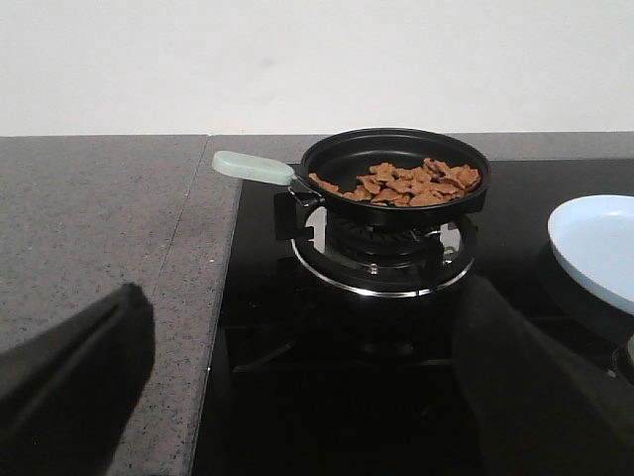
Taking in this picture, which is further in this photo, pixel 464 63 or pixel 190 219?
pixel 464 63

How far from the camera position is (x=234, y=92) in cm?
67.4

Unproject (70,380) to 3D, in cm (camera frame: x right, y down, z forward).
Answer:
(-3.7, 2.5, 7.4)

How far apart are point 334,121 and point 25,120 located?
43.2 centimetres

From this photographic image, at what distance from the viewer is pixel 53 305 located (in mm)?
406

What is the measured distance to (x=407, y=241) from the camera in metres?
0.425

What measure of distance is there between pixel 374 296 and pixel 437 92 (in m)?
0.387

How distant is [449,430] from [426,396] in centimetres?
2.7

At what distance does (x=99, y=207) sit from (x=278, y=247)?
0.214 metres

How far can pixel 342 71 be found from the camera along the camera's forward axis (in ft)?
2.179

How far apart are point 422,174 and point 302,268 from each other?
139 mm

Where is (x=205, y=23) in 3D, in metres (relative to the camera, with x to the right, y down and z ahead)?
(-0.143, -0.246, 0.623)

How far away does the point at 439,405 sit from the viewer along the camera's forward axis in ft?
1.065

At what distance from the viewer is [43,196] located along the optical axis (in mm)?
553

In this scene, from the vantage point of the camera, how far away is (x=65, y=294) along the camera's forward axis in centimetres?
41.9

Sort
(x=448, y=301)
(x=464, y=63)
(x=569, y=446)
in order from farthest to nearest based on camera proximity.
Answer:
(x=464, y=63)
(x=448, y=301)
(x=569, y=446)

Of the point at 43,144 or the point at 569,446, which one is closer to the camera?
the point at 569,446

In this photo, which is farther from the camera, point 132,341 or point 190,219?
point 190,219

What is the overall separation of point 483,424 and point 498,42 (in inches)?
25.79

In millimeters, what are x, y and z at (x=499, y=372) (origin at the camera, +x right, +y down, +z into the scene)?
(34, 29, 90)

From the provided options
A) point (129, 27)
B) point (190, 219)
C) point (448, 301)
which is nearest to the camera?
point (448, 301)

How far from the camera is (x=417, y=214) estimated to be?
1.193ft

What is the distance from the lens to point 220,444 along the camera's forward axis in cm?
30.1
